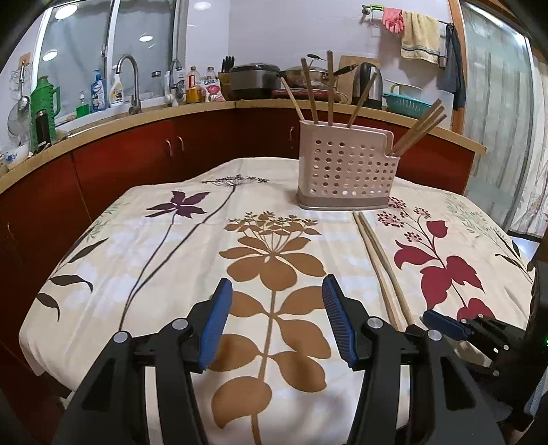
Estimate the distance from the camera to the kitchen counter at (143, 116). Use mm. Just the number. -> 562
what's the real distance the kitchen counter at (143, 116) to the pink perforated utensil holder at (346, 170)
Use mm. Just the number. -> 674
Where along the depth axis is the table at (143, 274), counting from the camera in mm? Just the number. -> 227
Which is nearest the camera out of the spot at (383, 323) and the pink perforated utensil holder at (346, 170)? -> spot at (383, 323)
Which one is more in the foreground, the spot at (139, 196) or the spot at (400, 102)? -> spot at (139, 196)
